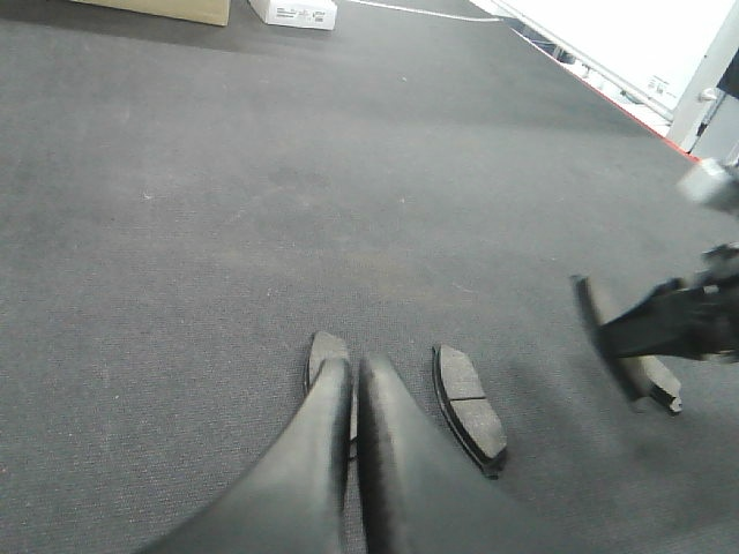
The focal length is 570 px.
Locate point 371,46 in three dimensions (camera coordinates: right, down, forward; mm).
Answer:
(32, -403, 1114)

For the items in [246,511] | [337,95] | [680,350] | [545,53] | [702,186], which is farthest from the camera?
[545,53]

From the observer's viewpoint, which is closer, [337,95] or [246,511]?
[246,511]

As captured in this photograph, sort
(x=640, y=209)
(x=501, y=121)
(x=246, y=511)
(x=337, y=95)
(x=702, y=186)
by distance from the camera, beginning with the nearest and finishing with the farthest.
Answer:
(x=246, y=511) → (x=702, y=186) → (x=640, y=209) → (x=337, y=95) → (x=501, y=121)

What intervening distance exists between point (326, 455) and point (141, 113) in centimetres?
68.3

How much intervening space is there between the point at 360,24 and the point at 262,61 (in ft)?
1.274

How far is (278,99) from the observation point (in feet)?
2.667

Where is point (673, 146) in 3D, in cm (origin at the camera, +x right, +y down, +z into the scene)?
(57.5, -19.4, 103.5)

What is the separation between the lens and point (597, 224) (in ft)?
2.386

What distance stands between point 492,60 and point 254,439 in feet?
3.494

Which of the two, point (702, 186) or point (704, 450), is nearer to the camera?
point (702, 186)

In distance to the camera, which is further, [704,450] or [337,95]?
[337,95]

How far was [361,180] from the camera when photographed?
0.679 m

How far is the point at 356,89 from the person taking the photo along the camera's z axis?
91.1 cm

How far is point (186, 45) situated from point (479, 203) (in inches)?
20.90

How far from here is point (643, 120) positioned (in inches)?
44.45

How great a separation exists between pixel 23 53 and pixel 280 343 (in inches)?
22.92

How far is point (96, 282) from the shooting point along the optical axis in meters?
0.452

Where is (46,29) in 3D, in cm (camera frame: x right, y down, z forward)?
(-44.3, -32.2, 82.6)

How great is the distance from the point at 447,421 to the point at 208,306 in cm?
20.6

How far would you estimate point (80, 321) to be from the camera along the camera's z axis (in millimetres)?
417

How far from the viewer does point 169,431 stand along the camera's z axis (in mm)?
365

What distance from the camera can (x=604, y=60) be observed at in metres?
1.261
